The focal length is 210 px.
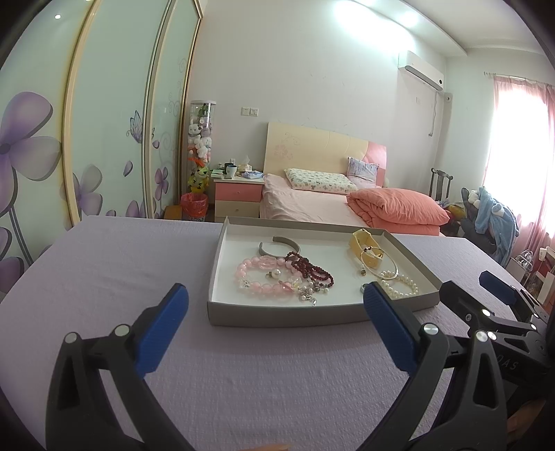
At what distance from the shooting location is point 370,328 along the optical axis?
0.213 meters

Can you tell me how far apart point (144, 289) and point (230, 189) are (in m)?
1.754

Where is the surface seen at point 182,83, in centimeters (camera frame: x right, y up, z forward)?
(-90.9, 139.2, 157.6)

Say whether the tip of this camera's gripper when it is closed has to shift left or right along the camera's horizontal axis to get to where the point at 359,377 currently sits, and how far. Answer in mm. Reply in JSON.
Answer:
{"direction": "right", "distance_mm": 79}

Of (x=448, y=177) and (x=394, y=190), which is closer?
(x=394, y=190)

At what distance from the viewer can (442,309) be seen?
0.778ft

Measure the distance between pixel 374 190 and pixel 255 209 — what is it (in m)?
1.092

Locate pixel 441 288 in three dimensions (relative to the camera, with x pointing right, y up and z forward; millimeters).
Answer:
(125, -47, 121)

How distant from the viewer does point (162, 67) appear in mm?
1031

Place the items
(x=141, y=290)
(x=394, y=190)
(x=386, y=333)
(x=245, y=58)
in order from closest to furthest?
1. (x=386, y=333)
2. (x=141, y=290)
3. (x=394, y=190)
4. (x=245, y=58)

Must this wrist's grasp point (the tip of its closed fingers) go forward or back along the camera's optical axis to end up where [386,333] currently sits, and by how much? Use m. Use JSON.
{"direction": "back", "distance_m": 0.054}

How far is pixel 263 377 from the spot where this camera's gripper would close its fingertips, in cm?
9.8

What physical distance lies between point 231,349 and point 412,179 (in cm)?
326.3

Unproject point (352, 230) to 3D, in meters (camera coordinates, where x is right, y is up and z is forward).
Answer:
(0.150, -0.008, 0.404)

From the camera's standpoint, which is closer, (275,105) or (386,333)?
(386,333)

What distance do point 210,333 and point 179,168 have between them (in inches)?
85.99

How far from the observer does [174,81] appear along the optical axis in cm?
135.9

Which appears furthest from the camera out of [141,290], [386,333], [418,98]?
[418,98]

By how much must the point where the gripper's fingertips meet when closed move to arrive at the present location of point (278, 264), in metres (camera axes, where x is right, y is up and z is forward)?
(0.002, -0.019, 0.171)

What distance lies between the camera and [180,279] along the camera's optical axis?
250 millimetres

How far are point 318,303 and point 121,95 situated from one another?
1.229 metres

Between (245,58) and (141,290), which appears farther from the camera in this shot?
(245,58)

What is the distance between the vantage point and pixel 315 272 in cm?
30.5

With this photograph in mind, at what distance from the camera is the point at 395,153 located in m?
2.392

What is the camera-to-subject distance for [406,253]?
13.41 inches

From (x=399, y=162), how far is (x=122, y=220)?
3017 mm

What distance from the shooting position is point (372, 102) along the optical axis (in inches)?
81.50
